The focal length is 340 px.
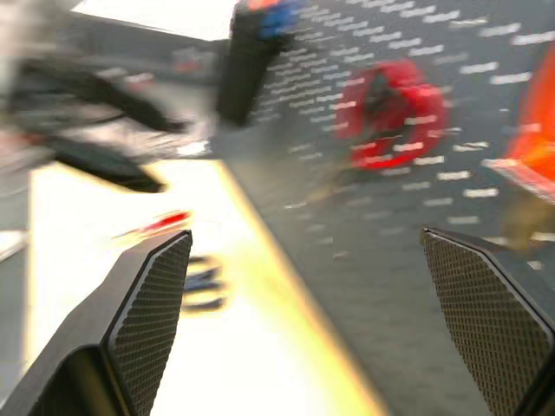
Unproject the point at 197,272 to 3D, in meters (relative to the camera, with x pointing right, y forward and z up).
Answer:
(-0.088, 0.390, -0.071)

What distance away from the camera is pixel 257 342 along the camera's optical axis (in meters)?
0.325

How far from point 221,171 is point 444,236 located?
0.497 meters

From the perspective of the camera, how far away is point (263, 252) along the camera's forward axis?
0.419m

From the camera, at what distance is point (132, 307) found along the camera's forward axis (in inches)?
2.54

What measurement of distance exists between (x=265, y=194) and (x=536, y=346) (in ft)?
1.513

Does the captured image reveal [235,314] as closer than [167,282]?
No

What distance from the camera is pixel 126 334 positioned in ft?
0.203

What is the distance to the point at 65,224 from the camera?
1.374 feet

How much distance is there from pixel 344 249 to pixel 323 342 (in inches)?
3.90

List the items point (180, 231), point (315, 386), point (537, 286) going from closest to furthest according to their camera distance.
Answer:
point (537, 286), point (180, 231), point (315, 386)

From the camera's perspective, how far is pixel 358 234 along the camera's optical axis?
1.130 feet

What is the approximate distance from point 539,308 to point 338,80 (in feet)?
1.007

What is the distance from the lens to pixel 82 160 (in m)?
0.206

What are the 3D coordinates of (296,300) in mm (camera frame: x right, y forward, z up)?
(23, 364, -96)

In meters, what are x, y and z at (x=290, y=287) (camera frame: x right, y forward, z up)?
(0.018, 0.377, -0.085)

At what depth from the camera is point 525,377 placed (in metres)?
0.062

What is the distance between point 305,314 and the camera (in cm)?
35.1

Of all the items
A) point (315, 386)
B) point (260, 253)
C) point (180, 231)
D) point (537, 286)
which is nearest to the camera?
point (537, 286)

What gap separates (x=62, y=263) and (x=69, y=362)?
375mm

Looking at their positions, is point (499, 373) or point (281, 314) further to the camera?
point (281, 314)

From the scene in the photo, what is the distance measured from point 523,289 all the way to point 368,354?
283 mm
